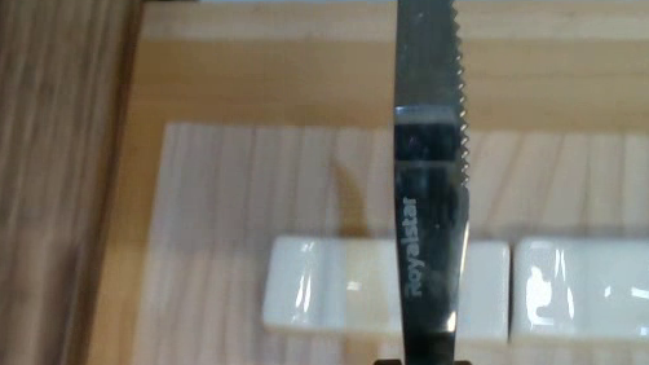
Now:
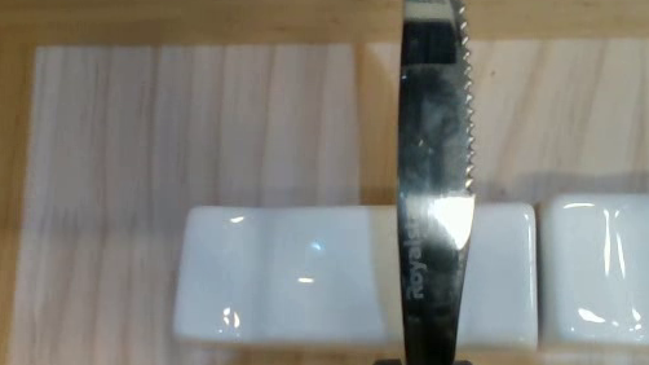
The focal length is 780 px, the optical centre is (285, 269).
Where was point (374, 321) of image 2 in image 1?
[397, 319]
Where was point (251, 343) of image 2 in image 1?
[312, 331]
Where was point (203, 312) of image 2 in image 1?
[280, 308]
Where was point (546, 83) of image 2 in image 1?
[523, 163]
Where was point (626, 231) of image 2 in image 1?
[571, 262]
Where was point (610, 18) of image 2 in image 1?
[567, 122]
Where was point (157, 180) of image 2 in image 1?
[250, 218]
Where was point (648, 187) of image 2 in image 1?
[591, 236]
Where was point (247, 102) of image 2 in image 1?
[316, 167]
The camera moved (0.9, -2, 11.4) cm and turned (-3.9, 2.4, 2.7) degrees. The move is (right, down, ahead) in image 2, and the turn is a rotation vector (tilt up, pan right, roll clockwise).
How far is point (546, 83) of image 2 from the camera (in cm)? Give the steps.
Match in image 1: (523, 163)
Lens distortion: small
With the camera's turn undone = (523, 163) rotated by (3.9, -2.4, -2.7) degrees = (484, 100)
Disparity in x = 484 - 546 = -62 px
Pixels from centre = 484 - 285 = 199 px
Depth = (focal length * move right - pixels from centre * move ahead) / disparity = (780 * 0.9 - 199 * 11.4) / (-62) = (702 - 2268.6) / (-62) = -1566.6 / (-62) = 25.3 cm
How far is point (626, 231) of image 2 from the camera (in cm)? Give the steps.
Match in image 1: (571, 262)
Lens distortion: small
With the camera's turn undone = (571, 262) rotated by (3.9, -2.4, -2.7) degrees = (534, 197)
Disparity in x = 534 - 626 = -92 px
Pixels from centre = 534 - 285 = 249 px
Depth = (focal length * move right - pixels from centre * move ahead) / disparity = (780 * 0.9 - 249 * 11.4) / (-92) = (702 - 2838.6) / (-92) = -2136.6 / (-92) = 23.2 cm
